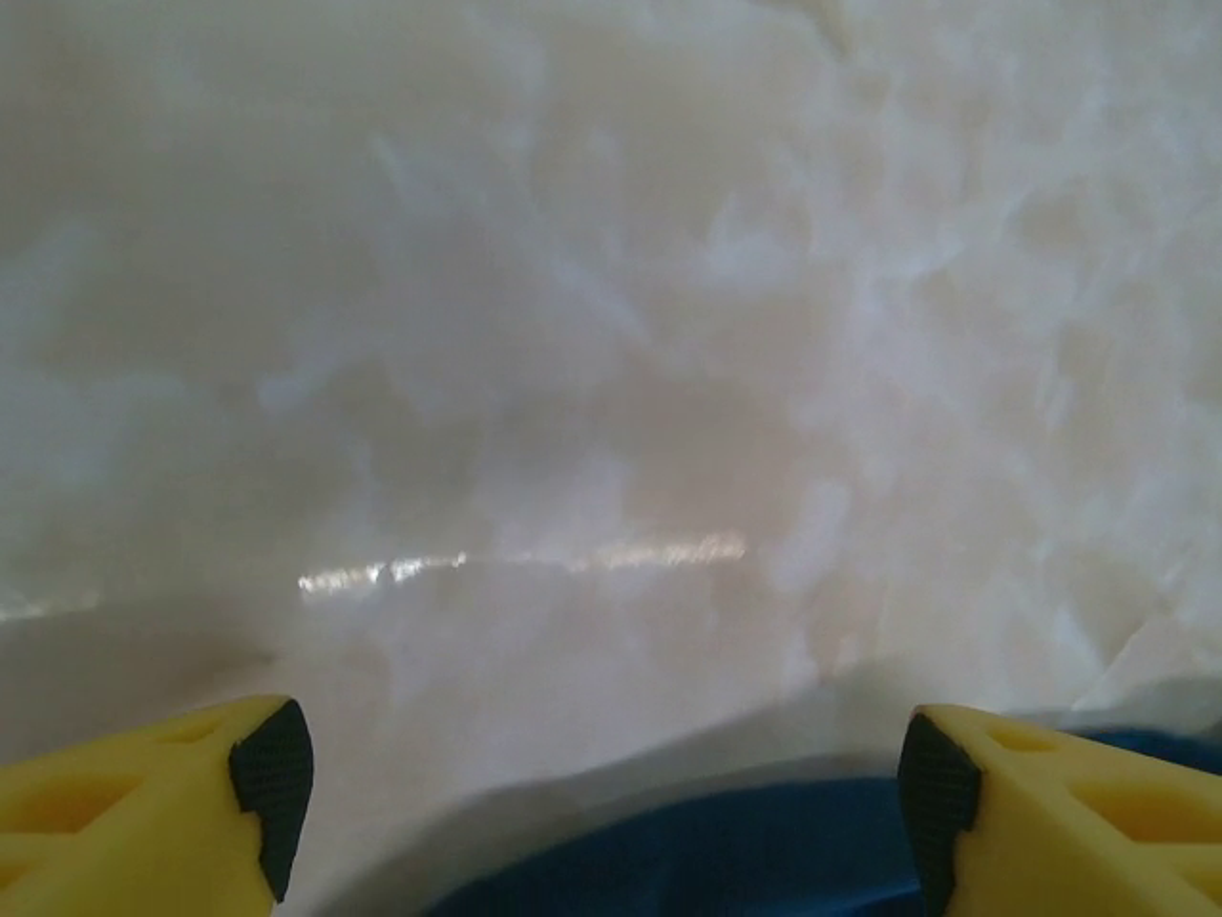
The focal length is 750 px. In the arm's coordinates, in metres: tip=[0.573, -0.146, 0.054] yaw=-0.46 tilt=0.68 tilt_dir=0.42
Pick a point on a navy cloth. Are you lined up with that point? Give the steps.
Navy cloth: pixel (791, 849)
Spot straight below the gripper: (513, 683)
Error right in the picture ≈ 0.053 m
Error up in the picture ≈ -0.034 m
Picture right, in the arm's axes = (cos(yaw), sin(yaw)) = (cos(-0.46), sin(-0.46)) = (0.896, -0.444)
Picture up, in the arm's axes = (-sin(yaw), cos(yaw)) = (0.444, 0.896)
Move = error right · picture right + error up · picture up = 0.053 · (0.896, -0.444) + (-0.034) · (0.444, 0.896) = (0.032, -0.054) m
New position = tip + move = (0.573, -0.146) + (0.032, -0.054) = (0.605, -0.200) m
Length of the move = √(0.032² + (-0.054)²) = 0.063 m
Lined up (within 0.02 m)? 0.063 ≥ 0.02, so no
